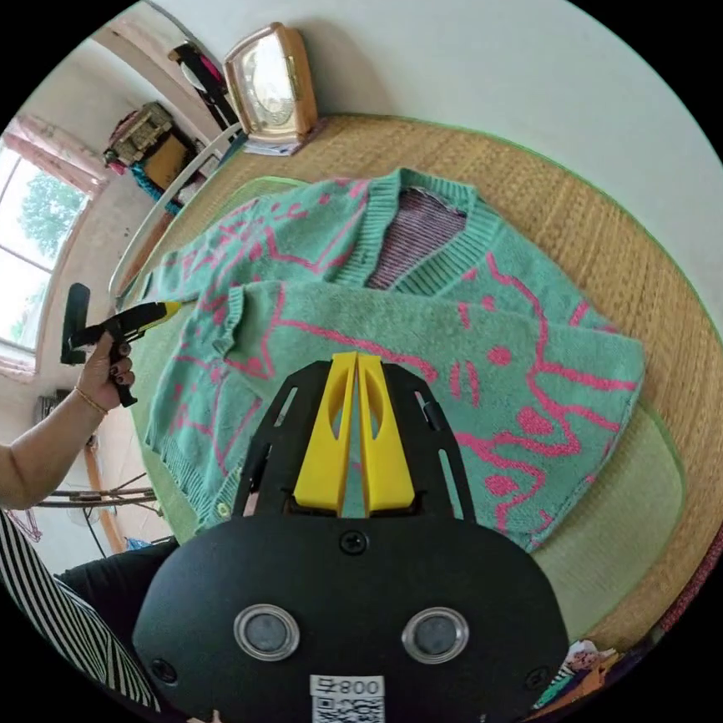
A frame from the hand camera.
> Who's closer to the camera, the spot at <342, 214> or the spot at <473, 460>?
the spot at <473, 460>
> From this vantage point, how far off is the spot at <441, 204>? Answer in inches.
9.8 inches
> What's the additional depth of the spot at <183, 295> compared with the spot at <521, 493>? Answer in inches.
9.5 inches
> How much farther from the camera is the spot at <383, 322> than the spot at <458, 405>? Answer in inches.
1.2 inches
